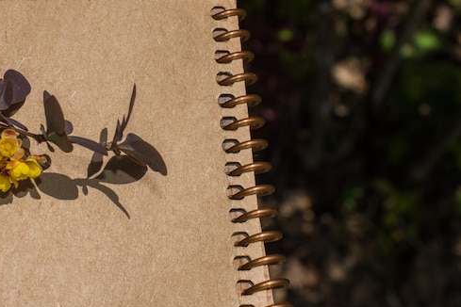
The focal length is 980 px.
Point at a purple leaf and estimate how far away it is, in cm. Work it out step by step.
Position in the image: (56, 123)
Endpoints: (45, 91), (64, 151)
Apparent span = sqrt((64 - 45)^2 + (151 - 91)^2) = 63 px
Physical span: about 2.1 cm
Distance from the camera = focal length * physical span / apparent span = 980 * 2.1 / 63 = 32.7 cm
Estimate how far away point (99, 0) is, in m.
0.368
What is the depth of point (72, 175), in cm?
34.5
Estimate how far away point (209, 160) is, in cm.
35.8
